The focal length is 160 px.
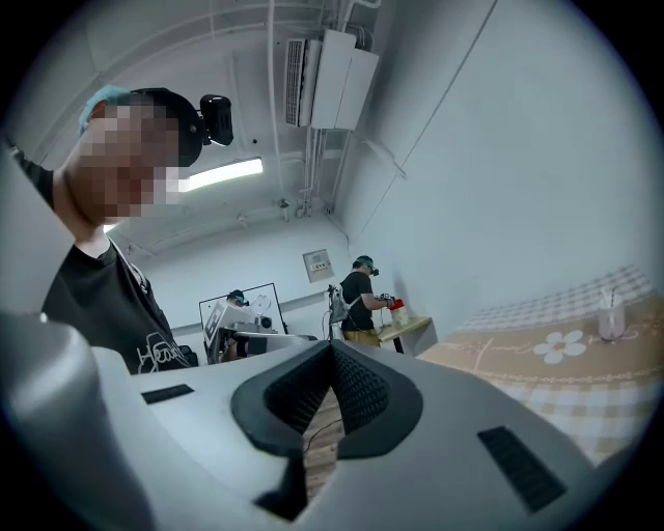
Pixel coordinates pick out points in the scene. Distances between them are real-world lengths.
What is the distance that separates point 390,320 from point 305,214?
2487mm

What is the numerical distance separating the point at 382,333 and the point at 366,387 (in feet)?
5.434

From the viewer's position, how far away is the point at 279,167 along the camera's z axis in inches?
70.09

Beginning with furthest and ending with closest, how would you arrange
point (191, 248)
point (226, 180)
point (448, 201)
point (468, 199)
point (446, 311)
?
1. point (191, 248)
2. point (226, 180)
3. point (446, 311)
4. point (448, 201)
5. point (468, 199)

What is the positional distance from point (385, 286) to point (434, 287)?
0.872m

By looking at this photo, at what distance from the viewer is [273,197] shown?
104.33 inches

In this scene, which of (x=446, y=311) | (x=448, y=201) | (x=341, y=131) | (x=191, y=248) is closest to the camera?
(x=448, y=201)

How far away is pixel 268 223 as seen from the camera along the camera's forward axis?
115.79 inches

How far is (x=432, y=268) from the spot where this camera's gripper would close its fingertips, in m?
1.526

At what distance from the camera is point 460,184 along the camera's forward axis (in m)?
0.840

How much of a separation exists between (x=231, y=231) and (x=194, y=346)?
2.302m

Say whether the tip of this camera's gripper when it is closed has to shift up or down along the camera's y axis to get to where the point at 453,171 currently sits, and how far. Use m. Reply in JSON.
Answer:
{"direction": "up", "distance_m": 0.714}

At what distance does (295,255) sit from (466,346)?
2686 millimetres

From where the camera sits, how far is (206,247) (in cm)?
259.0

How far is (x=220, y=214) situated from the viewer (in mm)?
2386

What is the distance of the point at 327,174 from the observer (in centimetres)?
247.2

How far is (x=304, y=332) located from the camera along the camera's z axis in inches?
99.04

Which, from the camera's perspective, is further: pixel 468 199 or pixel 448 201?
pixel 448 201

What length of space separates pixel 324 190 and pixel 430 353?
2.852 meters

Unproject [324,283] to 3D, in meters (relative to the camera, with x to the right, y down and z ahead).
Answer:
(-0.143, 0.337, 2.758)

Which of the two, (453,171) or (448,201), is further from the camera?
(448,201)

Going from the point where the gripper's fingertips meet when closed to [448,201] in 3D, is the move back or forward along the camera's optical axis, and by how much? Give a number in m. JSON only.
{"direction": "forward", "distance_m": 0.868}

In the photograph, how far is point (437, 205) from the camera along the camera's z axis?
1.085 metres

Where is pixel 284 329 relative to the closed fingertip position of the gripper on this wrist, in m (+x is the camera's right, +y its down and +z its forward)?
(-0.631, 0.816, 1.866)

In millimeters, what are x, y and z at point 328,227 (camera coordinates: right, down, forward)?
(-79, -751, 3114)

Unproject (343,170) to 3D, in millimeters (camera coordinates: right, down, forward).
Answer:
(189, -1531, 2319)
